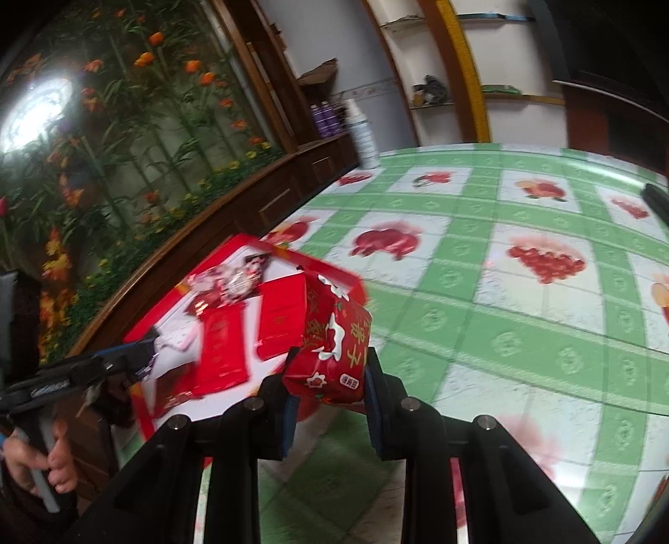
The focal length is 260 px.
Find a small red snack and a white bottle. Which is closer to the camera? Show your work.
Small red snack: at (326, 370), depth ≈ 8.9 cm
White bottle: at (358, 125), depth ≈ 47.9 cm
Compare the depths: 8.9 < 47.9
Answer: small red snack
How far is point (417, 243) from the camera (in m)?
0.29
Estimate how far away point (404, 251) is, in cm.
28.6
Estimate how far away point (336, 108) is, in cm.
136.0
